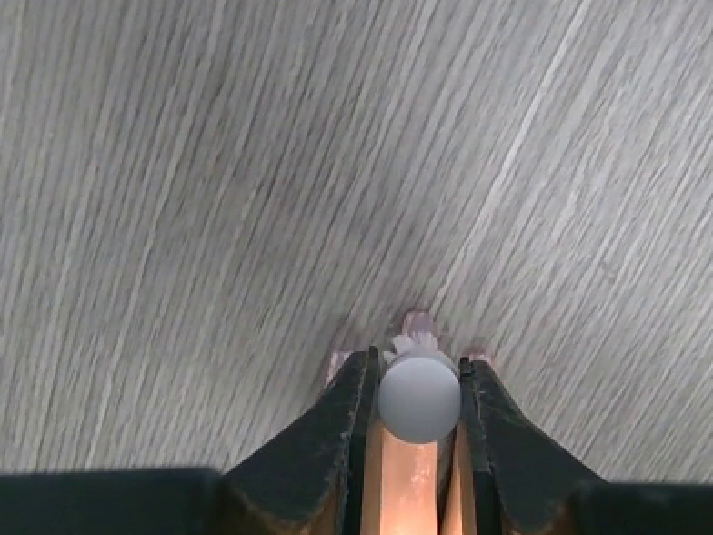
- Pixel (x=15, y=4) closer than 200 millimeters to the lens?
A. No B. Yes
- B. Yes
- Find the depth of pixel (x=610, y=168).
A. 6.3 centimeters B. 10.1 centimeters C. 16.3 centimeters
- C. 16.3 centimeters
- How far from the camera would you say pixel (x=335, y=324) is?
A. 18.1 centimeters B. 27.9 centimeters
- A. 18.1 centimeters
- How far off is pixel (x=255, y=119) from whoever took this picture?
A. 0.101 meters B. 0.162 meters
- B. 0.162 meters
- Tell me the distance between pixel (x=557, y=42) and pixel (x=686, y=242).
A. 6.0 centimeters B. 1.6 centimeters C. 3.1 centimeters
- A. 6.0 centimeters
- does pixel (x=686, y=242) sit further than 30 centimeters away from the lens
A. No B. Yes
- A. No
